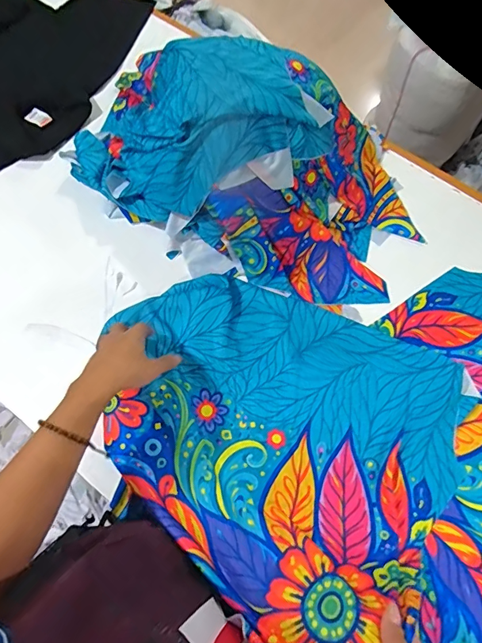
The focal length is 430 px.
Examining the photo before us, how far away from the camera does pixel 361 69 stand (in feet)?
6.944

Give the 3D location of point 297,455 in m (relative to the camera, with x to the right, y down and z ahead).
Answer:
(0.079, 0.186, 0.594)

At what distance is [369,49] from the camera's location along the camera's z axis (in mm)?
2073

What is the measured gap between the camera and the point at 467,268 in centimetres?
71.6

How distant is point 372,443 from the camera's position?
603 mm

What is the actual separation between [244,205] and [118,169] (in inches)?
9.27

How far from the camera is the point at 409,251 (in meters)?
0.733

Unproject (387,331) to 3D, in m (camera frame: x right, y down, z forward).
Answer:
(0.230, 0.016, 0.670)

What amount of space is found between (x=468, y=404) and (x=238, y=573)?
0.402 meters

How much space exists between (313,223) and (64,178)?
1.454ft

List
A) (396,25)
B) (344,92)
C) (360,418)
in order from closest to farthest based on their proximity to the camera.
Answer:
(360,418)
(396,25)
(344,92)

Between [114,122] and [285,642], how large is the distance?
32.95 inches

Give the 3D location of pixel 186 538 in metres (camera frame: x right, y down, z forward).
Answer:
(-0.064, 0.255, 0.502)

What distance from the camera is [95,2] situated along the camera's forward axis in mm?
898

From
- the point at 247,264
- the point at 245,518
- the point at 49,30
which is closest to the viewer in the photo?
the point at 245,518

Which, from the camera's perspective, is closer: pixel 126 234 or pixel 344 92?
pixel 126 234

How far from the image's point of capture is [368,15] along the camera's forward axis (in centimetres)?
205.6

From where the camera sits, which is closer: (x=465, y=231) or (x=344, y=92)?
(x=465, y=231)

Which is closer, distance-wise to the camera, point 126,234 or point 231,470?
point 231,470

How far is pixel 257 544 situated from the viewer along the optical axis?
0.522m

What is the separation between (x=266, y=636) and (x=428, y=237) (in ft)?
2.082

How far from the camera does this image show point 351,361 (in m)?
0.648

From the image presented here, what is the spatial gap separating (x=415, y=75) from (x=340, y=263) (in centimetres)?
77.9
